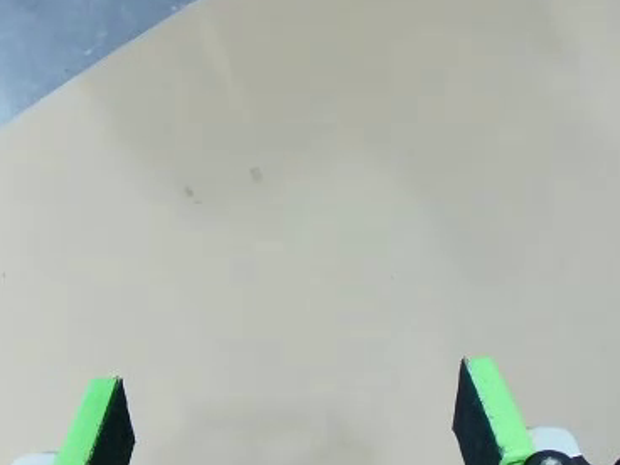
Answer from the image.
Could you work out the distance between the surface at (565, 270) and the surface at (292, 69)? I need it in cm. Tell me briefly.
Just about 27.9 centimeters.
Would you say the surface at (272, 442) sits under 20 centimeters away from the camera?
nope
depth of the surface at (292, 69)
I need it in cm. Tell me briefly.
51.0 centimeters, roughly.
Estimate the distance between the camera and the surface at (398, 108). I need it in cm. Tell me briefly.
Around 49.0 centimeters.
